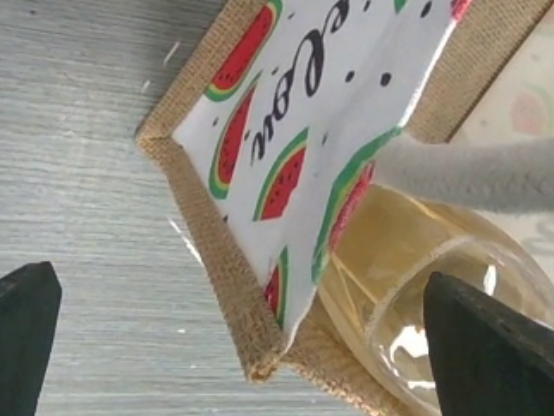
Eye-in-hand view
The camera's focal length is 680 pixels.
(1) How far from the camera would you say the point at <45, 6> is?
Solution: Around 9.7in.
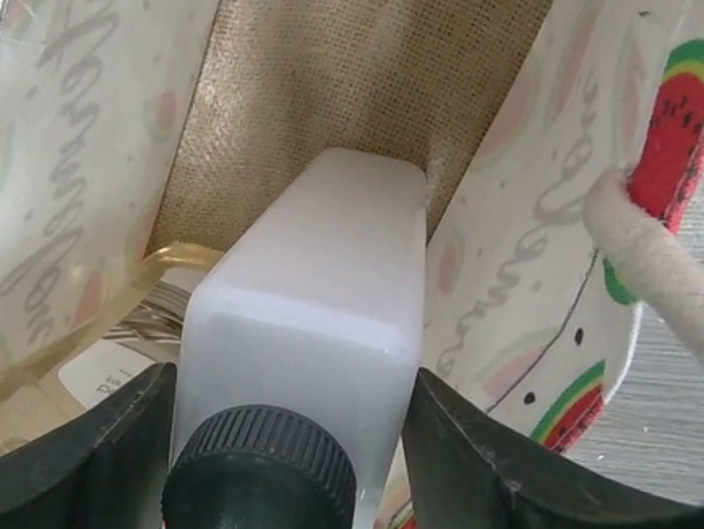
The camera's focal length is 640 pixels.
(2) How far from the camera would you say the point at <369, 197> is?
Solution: Around 8.0in.
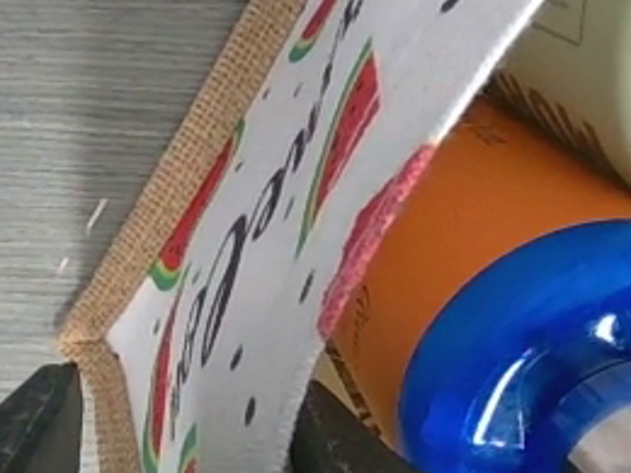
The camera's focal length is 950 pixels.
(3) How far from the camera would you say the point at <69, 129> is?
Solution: Around 9.4in.
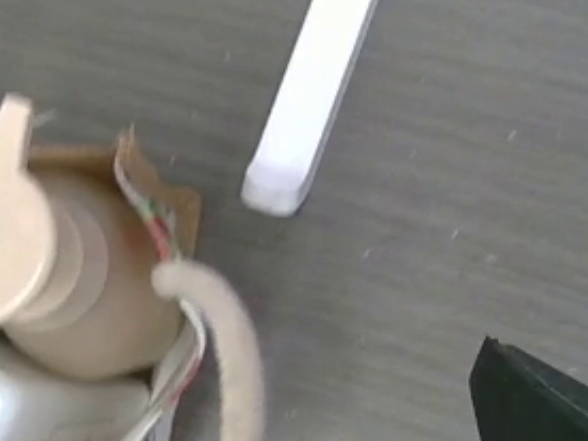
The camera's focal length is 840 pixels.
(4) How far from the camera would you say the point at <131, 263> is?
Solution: Around 11.8in.
